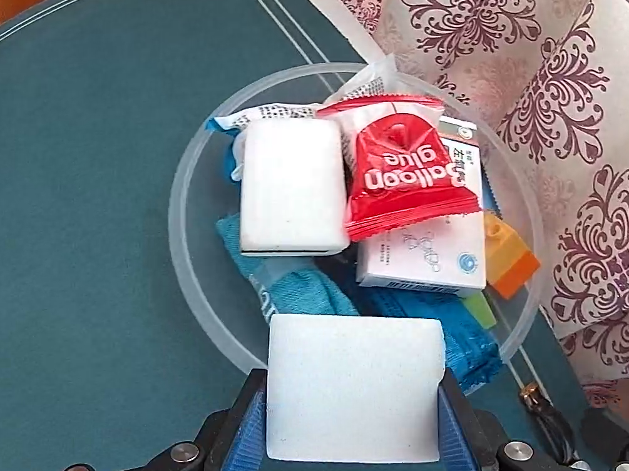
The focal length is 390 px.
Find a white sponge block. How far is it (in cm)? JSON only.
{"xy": [294, 171], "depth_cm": 16.0}
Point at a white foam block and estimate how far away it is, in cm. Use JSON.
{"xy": [353, 386], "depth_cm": 10.5}
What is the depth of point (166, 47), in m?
0.251
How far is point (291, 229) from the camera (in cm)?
15.3
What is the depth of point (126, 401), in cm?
17.6
